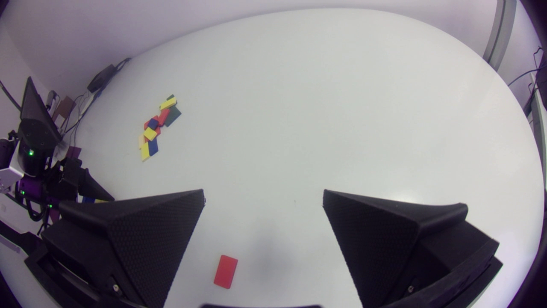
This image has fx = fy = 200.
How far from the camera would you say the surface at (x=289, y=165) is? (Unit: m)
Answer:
0.258 m
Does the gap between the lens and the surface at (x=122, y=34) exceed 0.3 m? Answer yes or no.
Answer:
yes
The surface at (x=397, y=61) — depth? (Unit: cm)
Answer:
30.7 cm
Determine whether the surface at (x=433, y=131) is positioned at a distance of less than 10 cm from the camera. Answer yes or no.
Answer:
no
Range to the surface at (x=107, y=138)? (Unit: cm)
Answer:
44.3 cm
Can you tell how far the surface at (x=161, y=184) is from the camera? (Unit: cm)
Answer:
29.9 cm
